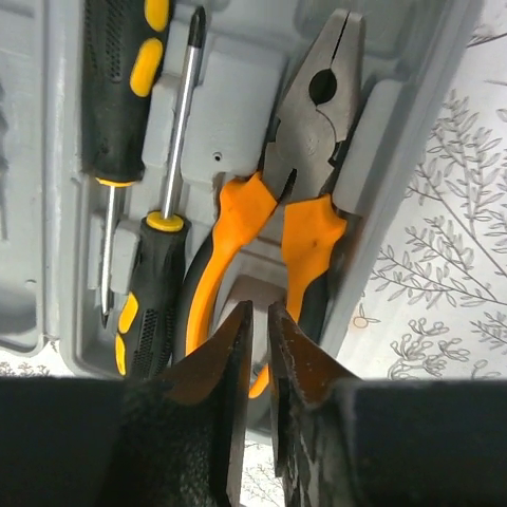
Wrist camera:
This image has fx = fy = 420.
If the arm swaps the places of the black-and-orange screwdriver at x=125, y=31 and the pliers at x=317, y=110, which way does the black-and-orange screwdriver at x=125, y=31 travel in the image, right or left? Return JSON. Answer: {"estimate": "right"}
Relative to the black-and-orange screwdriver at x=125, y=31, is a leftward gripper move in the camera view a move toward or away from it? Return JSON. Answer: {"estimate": "toward"}
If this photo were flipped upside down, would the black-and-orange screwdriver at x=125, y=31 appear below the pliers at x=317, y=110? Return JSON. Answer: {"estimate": "yes"}
